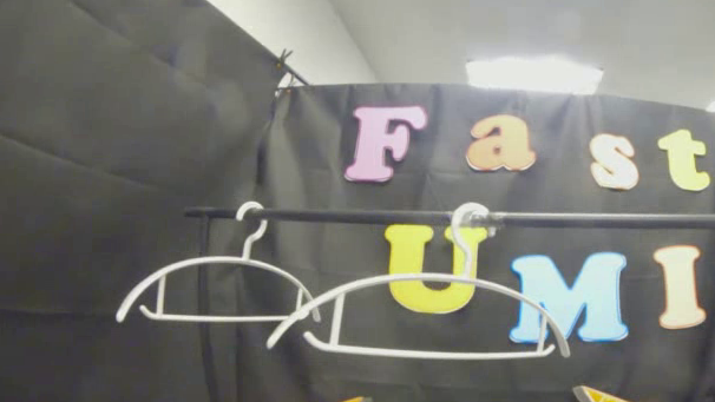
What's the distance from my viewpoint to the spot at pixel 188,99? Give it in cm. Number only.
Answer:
123
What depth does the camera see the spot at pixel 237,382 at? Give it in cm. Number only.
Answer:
123
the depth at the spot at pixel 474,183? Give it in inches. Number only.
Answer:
47
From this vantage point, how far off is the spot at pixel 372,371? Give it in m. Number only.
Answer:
1.08
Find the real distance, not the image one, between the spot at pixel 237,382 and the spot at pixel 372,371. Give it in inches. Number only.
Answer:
22
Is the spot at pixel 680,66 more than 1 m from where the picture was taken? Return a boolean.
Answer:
true
